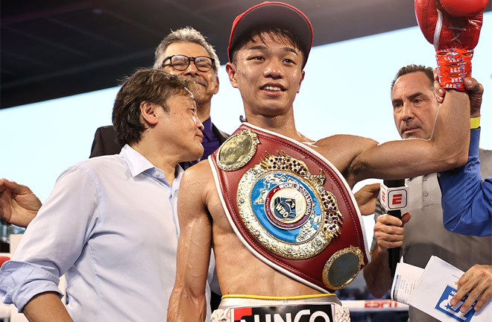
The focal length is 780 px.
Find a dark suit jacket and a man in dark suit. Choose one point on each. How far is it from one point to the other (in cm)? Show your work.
Dark suit jacket: at (114, 148), depth: about 215.9 cm
Man in dark suit: at (188, 65), depth: about 221.3 cm
Difference across the image: about 30.9 cm
Depth difference = 221.3 - 215.9 = 5.4 cm
Straight-line distance = sqrt(difference across the image^2 + depth difference^2) = sqrt(30.9^2 + 5.4^2) = 31.4 cm
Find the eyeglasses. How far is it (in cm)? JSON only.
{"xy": [185, 60], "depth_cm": 221.0}
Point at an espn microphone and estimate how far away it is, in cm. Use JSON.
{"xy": [393, 208], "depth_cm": 183.8}
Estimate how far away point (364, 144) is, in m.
1.543
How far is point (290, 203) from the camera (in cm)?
150.9
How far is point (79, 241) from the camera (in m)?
1.659
